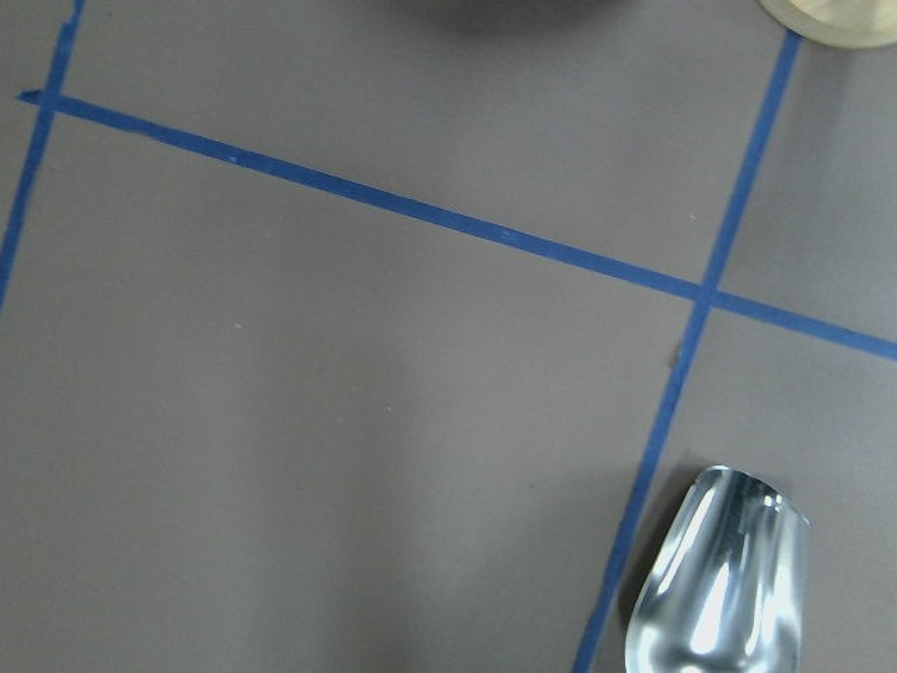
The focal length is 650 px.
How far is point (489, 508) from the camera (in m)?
0.39
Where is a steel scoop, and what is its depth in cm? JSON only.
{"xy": [721, 599], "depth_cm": 37.0}
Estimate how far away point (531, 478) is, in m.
0.39
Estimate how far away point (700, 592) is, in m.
0.37
